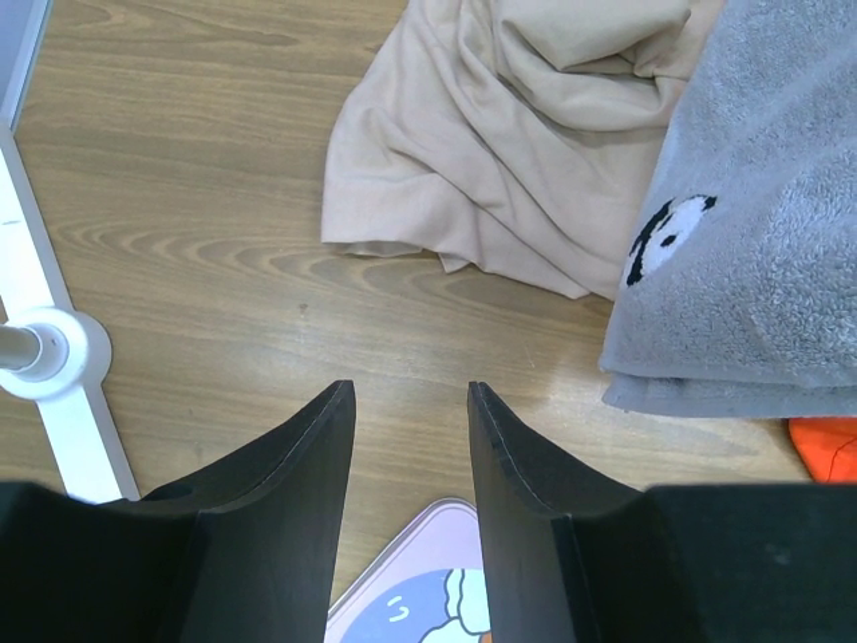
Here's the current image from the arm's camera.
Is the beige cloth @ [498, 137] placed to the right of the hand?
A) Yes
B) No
A) Yes
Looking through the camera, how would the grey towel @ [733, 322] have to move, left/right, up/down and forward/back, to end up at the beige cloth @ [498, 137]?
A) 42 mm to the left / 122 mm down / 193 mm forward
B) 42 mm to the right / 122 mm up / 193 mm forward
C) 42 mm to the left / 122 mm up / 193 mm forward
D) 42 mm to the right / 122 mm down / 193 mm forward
C) 42 mm to the left / 122 mm up / 193 mm forward
